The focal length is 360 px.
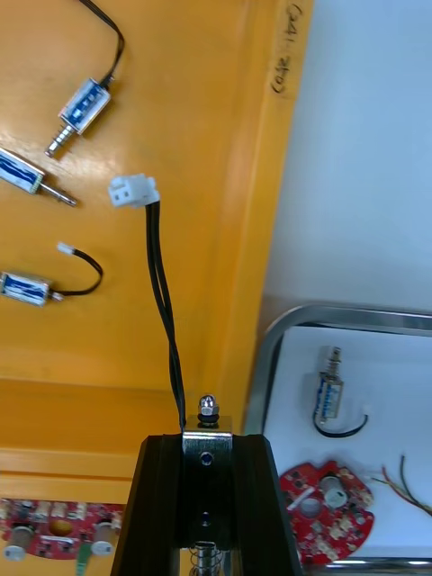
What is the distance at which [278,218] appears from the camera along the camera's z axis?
0.814 ft

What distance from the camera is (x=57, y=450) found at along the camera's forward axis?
19.5cm

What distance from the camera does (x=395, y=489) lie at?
0.992ft

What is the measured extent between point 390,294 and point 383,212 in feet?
0.204

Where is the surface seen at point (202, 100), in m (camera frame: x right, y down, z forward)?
(-0.003, -0.114, 0.224)

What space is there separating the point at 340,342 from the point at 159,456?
0.686 ft

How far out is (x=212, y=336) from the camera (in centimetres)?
22.5

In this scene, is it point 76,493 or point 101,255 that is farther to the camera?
point 101,255

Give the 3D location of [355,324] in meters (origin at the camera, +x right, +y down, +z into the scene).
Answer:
(0.099, 0.030, 0.236)

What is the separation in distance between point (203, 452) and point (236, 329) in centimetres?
9.6

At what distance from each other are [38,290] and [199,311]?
0.108m

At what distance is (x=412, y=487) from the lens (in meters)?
0.304

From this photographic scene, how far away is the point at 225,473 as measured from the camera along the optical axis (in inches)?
3.74

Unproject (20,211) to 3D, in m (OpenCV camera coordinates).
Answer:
(-0.121, -0.044, 0.228)

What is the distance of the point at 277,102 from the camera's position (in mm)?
166

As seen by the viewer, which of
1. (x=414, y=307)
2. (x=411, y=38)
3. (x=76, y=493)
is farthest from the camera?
(x=414, y=307)

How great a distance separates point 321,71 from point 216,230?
0.125 meters

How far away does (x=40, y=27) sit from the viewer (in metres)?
0.207

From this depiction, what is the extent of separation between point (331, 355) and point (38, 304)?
8.35 inches

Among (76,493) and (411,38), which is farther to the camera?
(411,38)

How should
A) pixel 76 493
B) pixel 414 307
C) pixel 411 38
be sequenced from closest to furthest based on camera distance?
1. pixel 76 493
2. pixel 411 38
3. pixel 414 307

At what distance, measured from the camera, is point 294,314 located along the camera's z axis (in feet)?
0.758

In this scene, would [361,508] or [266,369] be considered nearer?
[266,369]
